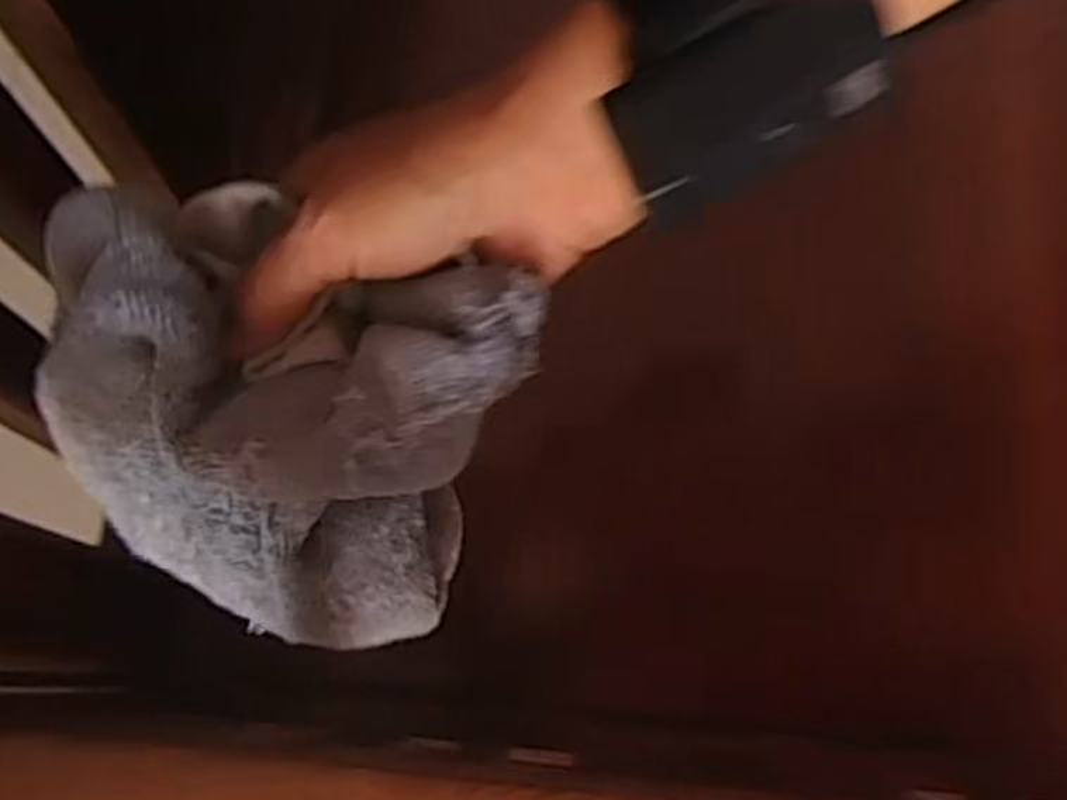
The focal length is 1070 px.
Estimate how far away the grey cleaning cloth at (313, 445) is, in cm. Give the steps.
Edge pixels: (35, 374), (533, 374)
Physical span ≈ 15.2 cm
Span in pixels = 533 - 35 = 498 px
Depth = focal length * physical span / span in pixels = 1070 * 15.2 / 498 = 32.7 cm
